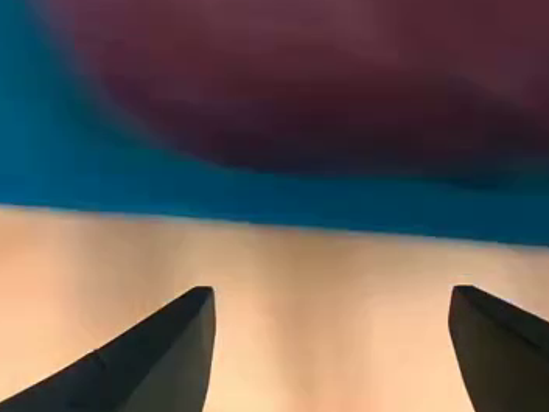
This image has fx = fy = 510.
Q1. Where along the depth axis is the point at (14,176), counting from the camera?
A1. about 0.165 meters

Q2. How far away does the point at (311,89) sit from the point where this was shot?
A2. about 0.159 meters

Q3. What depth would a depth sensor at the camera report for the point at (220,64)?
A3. about 0.159 meters

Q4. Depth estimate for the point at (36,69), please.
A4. about 0.161 meters

